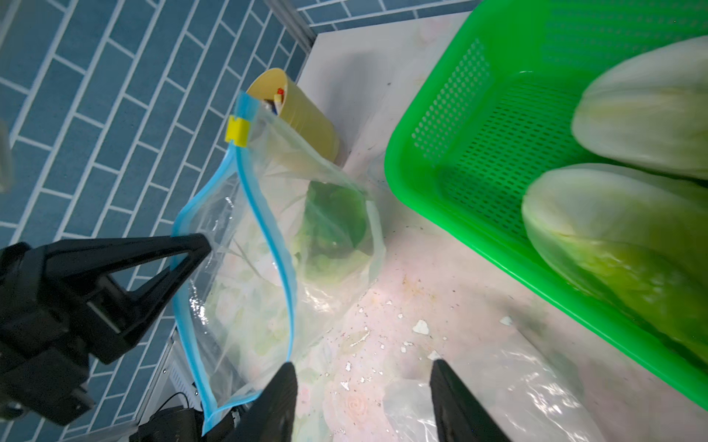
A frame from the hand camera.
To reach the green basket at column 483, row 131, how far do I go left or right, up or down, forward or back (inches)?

right 6.7 inches, up 1.9 inches and forward 12.0 inches

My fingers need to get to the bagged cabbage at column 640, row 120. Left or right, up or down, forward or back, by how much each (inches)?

right 9.2 inches, up 2.8 inches and forward 6.4 inches

